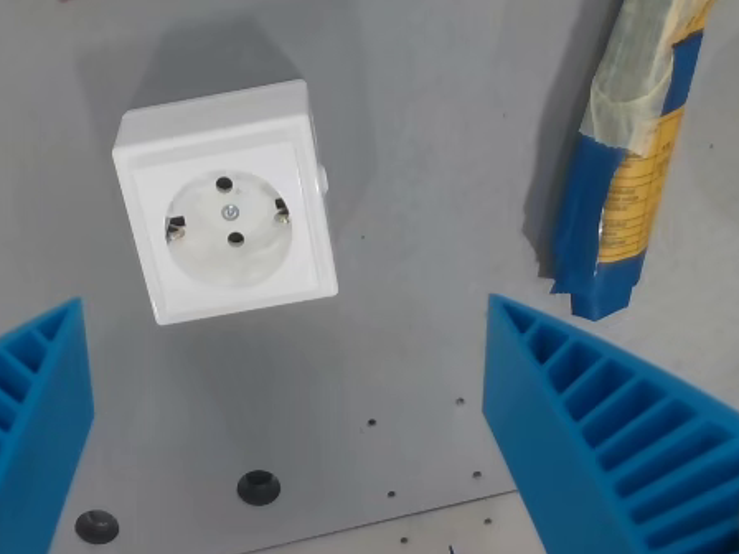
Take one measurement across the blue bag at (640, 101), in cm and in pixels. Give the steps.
True span ~ 3.0 cm
Edges: (593, 84), (681, 116)
Span in the image = sqrt((681 - 593)**2 + (116 - 84)**2) = 94 px
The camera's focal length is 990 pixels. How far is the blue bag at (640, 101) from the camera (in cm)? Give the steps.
Depth = focal length * true span / span in the image = 990 * 3.0 / 94 = 31.6 cm
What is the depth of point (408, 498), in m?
0.420
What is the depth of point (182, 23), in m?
0.333
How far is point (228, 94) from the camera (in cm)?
34.1
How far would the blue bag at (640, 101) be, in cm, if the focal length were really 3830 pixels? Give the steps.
Depth = focal length * true span / span in the image = 3830 * 3.0 / 94 = 122.2 cm
